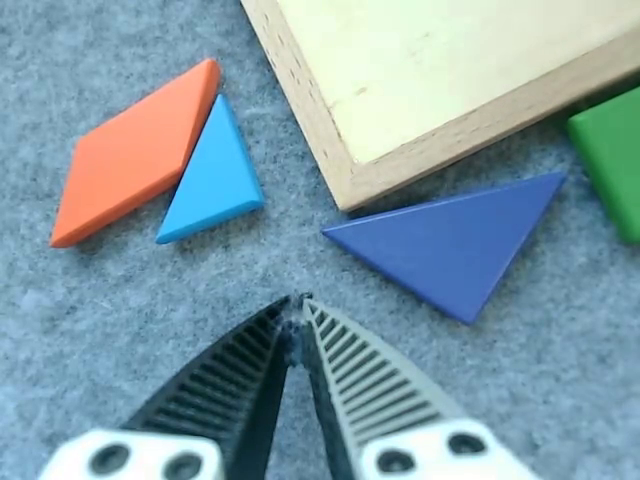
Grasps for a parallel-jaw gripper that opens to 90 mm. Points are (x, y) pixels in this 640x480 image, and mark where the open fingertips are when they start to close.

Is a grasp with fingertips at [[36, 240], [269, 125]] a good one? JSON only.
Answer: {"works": true}

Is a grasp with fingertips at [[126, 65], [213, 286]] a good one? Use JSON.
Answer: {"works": true}

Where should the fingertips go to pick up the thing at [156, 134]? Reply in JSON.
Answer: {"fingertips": [[116, 86], [181, 281]]}

